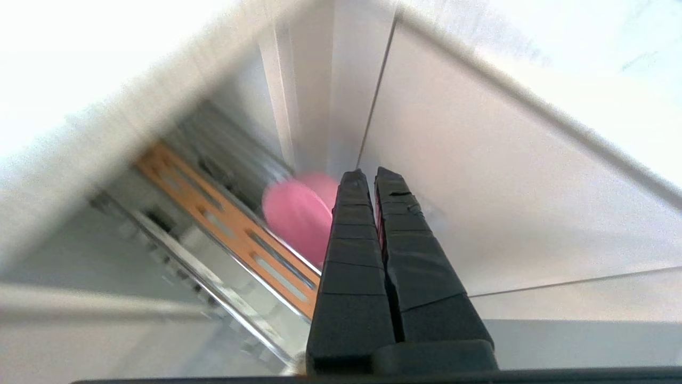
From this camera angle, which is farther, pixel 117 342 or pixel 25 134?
pixel 117 342

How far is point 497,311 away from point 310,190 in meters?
0.437

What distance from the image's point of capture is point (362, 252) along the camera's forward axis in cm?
9.5

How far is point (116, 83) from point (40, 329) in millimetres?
260

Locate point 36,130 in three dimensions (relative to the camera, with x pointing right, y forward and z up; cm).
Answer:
(-15.0, 16.9, 3.3)

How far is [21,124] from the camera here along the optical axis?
6.66 inches

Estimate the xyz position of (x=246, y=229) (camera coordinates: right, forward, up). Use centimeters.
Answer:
(-12.5, 45.5, -4.3)

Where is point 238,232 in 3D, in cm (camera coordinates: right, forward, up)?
(-13.4, 45.3, -4.7)

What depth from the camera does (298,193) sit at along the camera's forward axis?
0.441 metres

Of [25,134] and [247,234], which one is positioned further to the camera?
[247,234]

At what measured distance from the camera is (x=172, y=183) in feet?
1.562

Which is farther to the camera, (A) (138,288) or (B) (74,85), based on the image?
(A) (138,288)

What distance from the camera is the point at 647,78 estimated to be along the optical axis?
0.677ft

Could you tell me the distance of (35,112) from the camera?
0.565 feet

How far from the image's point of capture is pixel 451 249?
1.829 ft

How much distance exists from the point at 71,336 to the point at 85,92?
0.300 meters

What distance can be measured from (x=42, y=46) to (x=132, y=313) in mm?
356

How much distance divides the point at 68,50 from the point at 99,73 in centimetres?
2.4

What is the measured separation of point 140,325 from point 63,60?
401mm

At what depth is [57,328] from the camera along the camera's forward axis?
325 mm

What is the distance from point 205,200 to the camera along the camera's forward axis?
1.528 feet

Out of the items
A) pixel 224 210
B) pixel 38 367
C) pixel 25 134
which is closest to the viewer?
pixel 25 134

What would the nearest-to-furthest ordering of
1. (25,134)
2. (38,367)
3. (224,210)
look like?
(25,134), (38,367), (224,210)
